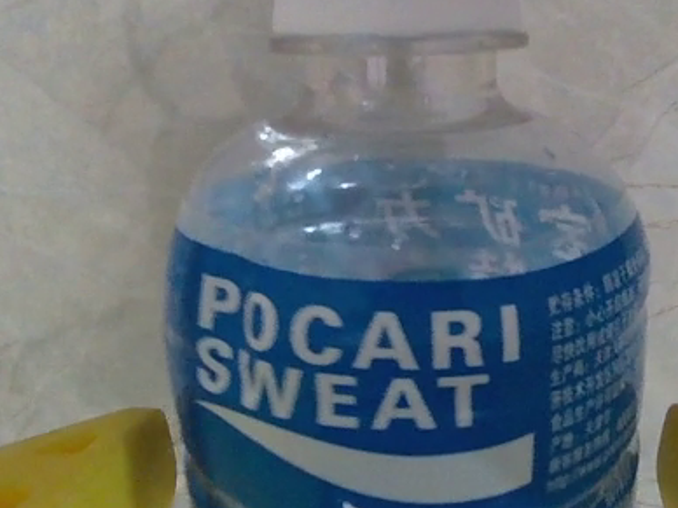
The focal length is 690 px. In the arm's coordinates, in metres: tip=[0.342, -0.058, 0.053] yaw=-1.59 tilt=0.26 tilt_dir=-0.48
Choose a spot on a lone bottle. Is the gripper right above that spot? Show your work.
Lone bottle: pixel (404, 341)
Going straight down, the gripper lands at: (415, 442)
Error right in the picture: about -0.002 m
Error up in the picture: about 0.023 m
Picture right, in the arm's axes = (cos(yaw), sin(yaw)) = (cos(-1.59), sin(-1.59)) = (-0.019, -1.000)
Picture up, in the arm's axes = (-sin(yaw), cos(yaw)) = (1.000, -0.019)
Move = error right * picture right + error up * picture up = -0.002 * (-0.019, -1.000) + 0.023 * (1.000, -0.019) = (0.023, 0.002) m
New position = tip + move = (0.342, -0.058) + (0.023, 0.002) = (0.365, -0.056) m
Length of the move = sqrt(0.023^2 + 0.002^2) = 0.023 m
Lined up (within 0.02 m)? 0.023 >= 0.02, so no
